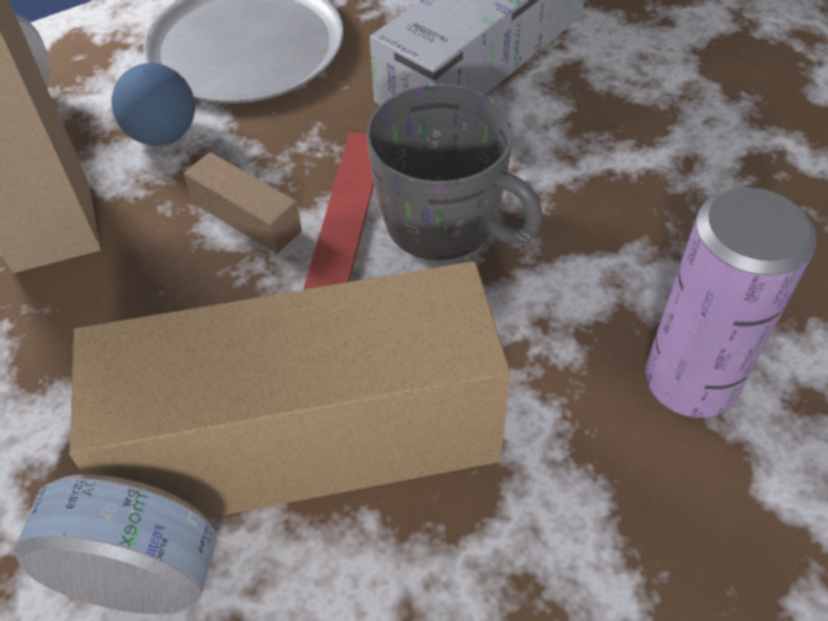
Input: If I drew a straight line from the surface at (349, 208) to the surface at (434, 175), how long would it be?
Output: 6.3 cm
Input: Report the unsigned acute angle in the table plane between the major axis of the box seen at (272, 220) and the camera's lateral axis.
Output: 37 deg
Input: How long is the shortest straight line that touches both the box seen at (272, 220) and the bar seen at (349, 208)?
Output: 1.3 cm
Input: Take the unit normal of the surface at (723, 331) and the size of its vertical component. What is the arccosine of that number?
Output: 90 deg
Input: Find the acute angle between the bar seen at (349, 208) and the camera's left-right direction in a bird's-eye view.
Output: 81 deg
